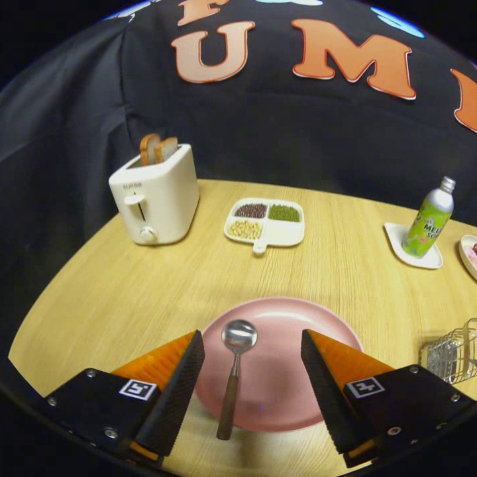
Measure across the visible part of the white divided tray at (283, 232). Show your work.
Physical span ≈ 16.1 cm
Edge pixels: (224, 224), (304, 228)
Apparent span = √((304 - 224)² + (228 - 224)²) = 80 px
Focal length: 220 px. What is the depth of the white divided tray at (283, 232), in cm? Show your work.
Depth = focal length × physical span / apparent span = 220 × 16.1 / 80 = 44.3 cm
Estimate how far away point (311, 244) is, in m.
0.408
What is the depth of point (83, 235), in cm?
70.1
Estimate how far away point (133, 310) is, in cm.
28.4
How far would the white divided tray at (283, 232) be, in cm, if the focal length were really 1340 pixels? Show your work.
Depth = focal length × physical span / apparent span = 1340 × 16.1 / 80 = 269.7 cm
